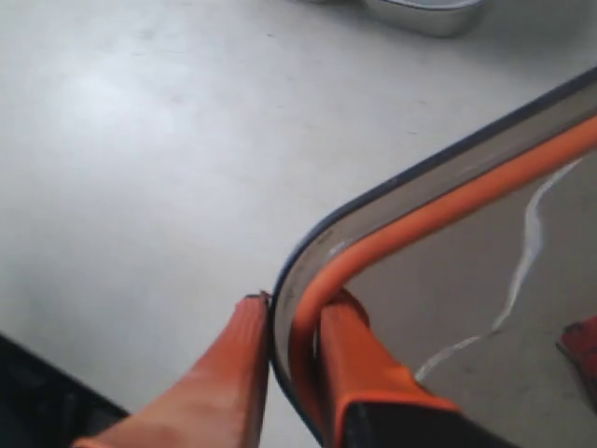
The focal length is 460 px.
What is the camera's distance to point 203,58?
0.337 m

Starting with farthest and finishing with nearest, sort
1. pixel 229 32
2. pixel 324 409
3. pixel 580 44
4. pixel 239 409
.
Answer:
pixel 229 32 > pixel 580 44 > pixel 324 409 > pixel 239 409

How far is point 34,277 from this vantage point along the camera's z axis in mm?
383

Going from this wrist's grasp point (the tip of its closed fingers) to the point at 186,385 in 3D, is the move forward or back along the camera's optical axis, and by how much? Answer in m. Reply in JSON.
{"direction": "back", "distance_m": 0.045}

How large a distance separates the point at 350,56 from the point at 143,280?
220mm

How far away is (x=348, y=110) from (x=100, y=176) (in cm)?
20.3

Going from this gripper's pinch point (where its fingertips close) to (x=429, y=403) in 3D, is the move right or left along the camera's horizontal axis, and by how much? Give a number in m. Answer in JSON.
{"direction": "right", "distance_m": 0.021}

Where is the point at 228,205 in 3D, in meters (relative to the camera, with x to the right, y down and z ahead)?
(-0.049, 0.001, 0.326)

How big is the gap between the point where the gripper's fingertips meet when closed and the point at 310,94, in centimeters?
21.7

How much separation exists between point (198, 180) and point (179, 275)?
0.233 ft

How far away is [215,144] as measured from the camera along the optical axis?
1.088ft

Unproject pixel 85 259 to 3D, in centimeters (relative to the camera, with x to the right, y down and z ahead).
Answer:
(-16.7, 4.4, 36.6)

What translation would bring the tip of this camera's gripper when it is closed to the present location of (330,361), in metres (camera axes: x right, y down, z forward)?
(0.007, -0.001, -0.031)

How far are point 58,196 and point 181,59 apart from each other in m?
0.153

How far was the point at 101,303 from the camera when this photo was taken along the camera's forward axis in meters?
0.360

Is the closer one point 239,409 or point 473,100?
point 239,409

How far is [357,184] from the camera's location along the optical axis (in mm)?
295

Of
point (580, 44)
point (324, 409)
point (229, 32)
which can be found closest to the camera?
point (324, 409)

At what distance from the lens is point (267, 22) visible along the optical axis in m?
0.322

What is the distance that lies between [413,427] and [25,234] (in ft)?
1.329

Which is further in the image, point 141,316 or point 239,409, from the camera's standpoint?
point 141,316

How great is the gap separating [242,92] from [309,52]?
5.5 cm

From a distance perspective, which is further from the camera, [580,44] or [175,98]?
[175,98]

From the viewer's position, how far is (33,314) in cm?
38.2

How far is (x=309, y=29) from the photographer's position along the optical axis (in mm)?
312

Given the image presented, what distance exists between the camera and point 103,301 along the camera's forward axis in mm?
359

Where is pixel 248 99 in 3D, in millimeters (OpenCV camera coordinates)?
(-34, -74, 324)
